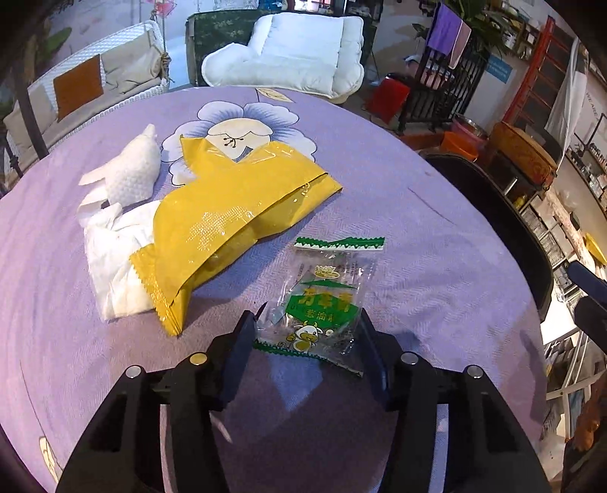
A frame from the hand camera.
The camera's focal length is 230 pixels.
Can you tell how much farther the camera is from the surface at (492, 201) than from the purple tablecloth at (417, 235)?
16.9 centimetres
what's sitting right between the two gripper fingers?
a small clear plastic packet
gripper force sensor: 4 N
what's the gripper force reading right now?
the gripper force sensor reads 4 N.
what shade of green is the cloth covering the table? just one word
purple
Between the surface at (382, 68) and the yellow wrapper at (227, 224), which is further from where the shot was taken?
the surface at (382, 68)
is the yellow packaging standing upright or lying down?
it's lying down on the table.
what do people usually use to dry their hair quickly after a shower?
a hair dryer
